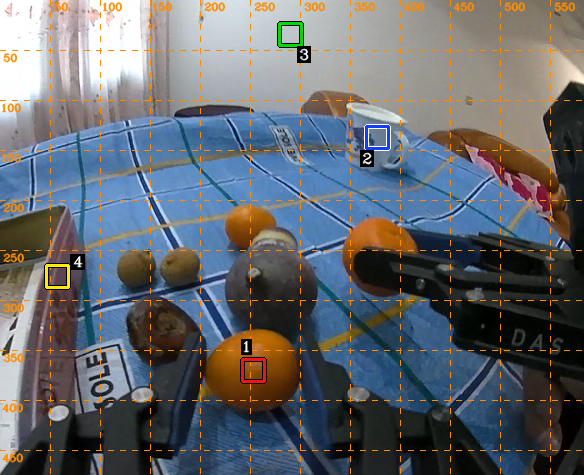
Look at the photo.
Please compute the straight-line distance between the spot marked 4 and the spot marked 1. About 12.6 centimetres.
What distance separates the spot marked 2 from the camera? About 42.0 centimetres.
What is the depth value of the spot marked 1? About 9.5 centimetres.
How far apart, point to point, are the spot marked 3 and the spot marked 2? About 225.5 centimetres.
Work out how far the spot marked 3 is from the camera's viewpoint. About 202.1 centimetres.
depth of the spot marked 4 About 12.3 centimetres.
